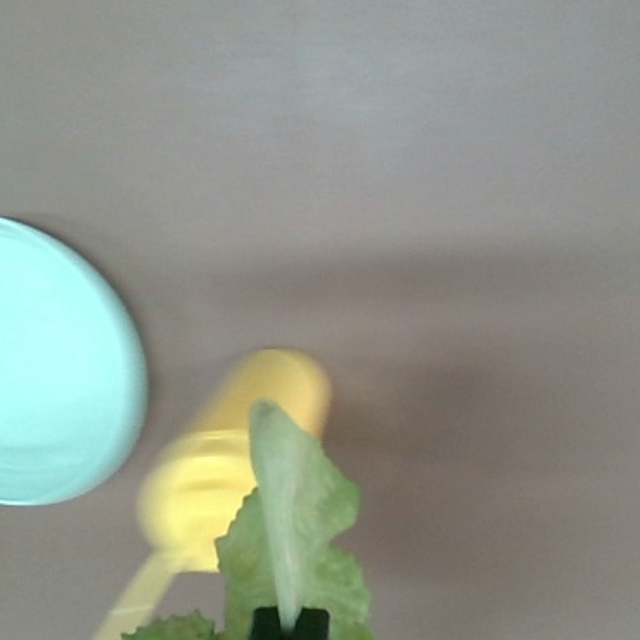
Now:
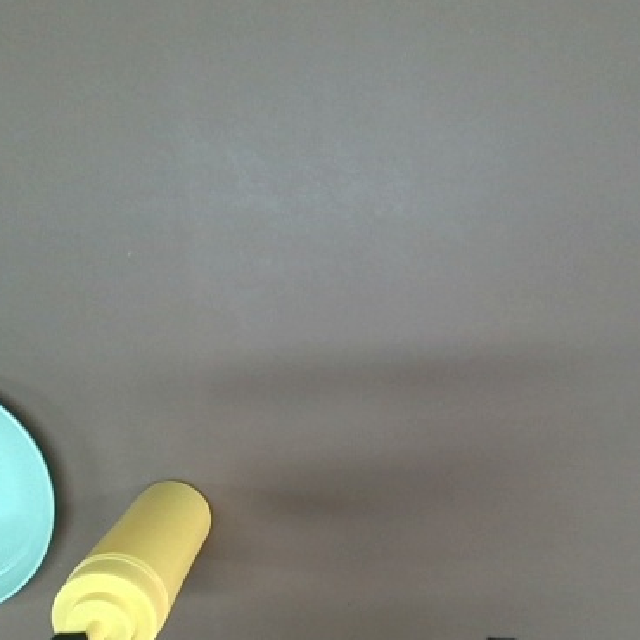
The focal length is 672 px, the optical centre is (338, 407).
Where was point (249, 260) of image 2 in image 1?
[390, 58]
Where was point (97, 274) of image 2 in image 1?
[191, 79]
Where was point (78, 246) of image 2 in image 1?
[166, 40]
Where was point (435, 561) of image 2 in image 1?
[596, 456]
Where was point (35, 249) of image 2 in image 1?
[111, 45]
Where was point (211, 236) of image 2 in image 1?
[341, 24]
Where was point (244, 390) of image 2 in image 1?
[375, 236]
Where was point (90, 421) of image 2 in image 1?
[182, 275]
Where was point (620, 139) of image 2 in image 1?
out of view
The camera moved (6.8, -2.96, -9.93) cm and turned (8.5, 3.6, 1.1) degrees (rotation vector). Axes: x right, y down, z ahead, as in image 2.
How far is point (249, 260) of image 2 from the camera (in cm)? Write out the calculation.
Same point in image 1: (390, 58)
Lens distortion: small
With the camera's turn undone = (390, 58) rotated by (-8.5, -3.6, -1.1) degrees = (340, 177)
Disparity in x = 340 - 249 = 91 px
Pixels from centre = 340 - 338 = 2 px
Depth = (focal length * move right - pixels from centre * move ahead) / disparity = (672 * 6.8 - 2 * (-9.93)) / 91 = (4569.6 - (-19.86)) / 91 = 4589.46 / 91 = 50.4 cm
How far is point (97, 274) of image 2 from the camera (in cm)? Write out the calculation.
Same point in image 1: (191, 79)
Lens distortion: small
With the camera's turn undone = (191, 79) rotated by (-8.5, -3.6, -1.1) degrees = (151, 194)
Disparity in y = 194 - 274 = -80 px
Pixels from centre = 194 - 407 = -213 px
Depth = (focal length * move down - pixels from centre * move ahead) / disparity = (672 * (-2.96) - (-213) * (-9.93)) / (-80) = (-1989.12 - 2115.09) / (-80) = -4104.21 / (-80) = 51.3 cm
